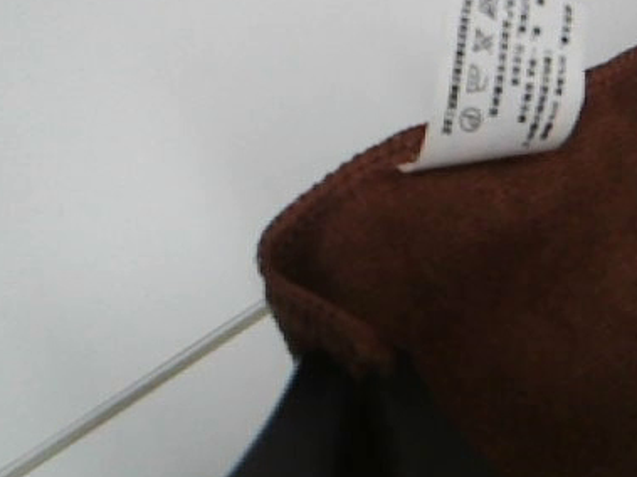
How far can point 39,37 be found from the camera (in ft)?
1.055

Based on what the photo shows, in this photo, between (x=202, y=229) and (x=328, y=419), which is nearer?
(x=328, y=419)

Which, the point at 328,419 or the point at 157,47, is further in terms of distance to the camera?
the point at 157,47

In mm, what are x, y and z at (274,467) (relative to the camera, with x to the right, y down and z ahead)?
(-4, 23, 87)

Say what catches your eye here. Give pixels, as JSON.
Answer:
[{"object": "printed tag", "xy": [505, 86]}]

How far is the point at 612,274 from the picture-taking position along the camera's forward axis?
20.6 cm

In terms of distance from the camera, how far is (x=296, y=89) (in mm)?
276

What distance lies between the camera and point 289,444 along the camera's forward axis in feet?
0.298

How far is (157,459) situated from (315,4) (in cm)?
16.2

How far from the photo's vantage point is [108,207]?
0.903ft

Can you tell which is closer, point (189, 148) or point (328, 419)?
point (328, 419)

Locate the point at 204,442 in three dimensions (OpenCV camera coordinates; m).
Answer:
(-0.030, 0.054, 0.226)

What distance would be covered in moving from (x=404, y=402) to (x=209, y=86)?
20.7cm

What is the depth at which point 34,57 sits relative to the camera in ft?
1.041

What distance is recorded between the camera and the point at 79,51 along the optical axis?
313 mm

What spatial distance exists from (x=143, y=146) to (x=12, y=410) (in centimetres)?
9.3

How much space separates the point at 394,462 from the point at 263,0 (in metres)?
0.240

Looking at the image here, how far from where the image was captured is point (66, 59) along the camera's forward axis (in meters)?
0.312
